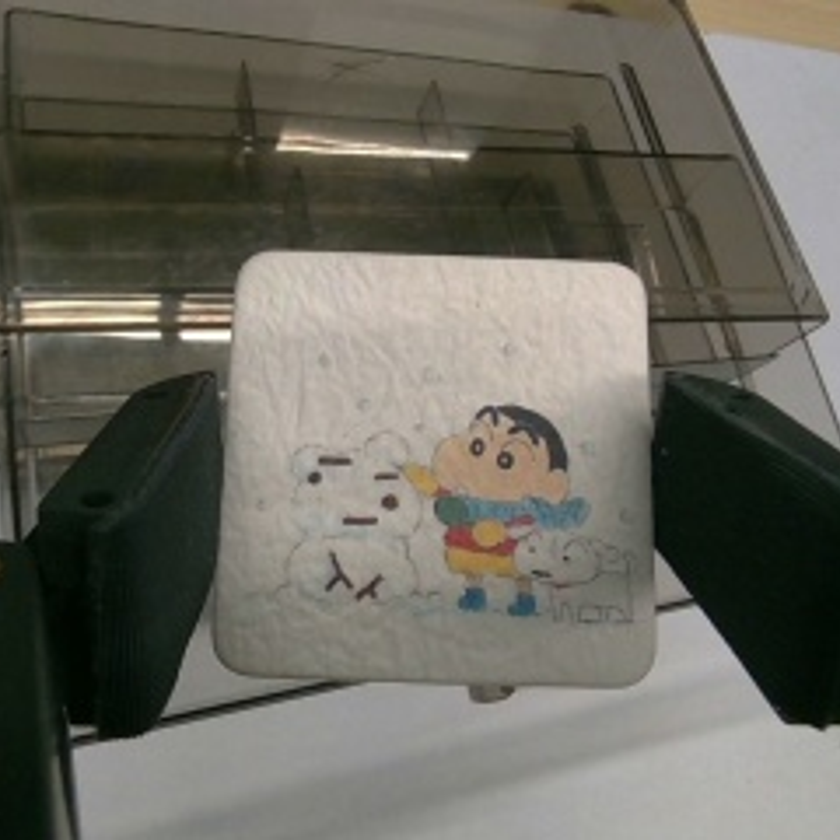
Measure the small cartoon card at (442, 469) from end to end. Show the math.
Actual span ≈ 5.0 cm
Opposite edges: (226, 463), (650, 475)
Span in pixels = √((650 − 226)² + (475 − 463)²) = 424 px
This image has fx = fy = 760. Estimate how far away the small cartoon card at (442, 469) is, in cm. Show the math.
Depth = focal length × actual span / span in pixels = 760 × 5.0 / 424 = 9.0 cm
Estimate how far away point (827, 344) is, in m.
0.376
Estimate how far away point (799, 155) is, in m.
0.427
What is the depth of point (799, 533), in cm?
7.2
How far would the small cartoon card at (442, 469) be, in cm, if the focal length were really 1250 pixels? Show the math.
Depth = focal length × actual span / span in pixels = 1250 × 5.0 / 424 = 14.7 cm
